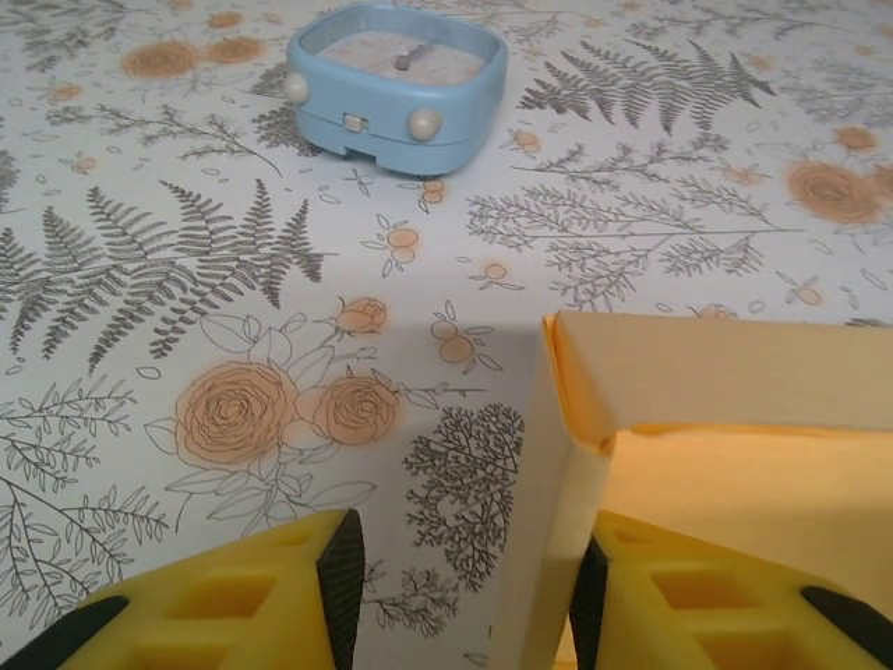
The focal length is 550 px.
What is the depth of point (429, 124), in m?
0.22
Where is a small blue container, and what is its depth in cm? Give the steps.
Position in the image: (420, 129)
Opposite edges: (288, 55), (494, 114)
Size in the image = √((494 - 288)² + (114 - 55)²) = 214 px
Physical size ≈ 9.3 cm
Depth = focal length · physical size / size in the image = 550 · 9.3 / 214 = 23.9 cm
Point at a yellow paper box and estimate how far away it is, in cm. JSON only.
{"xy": [687, 387], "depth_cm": 7.9}
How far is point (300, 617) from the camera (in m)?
0.06
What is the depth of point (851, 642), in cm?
5.3
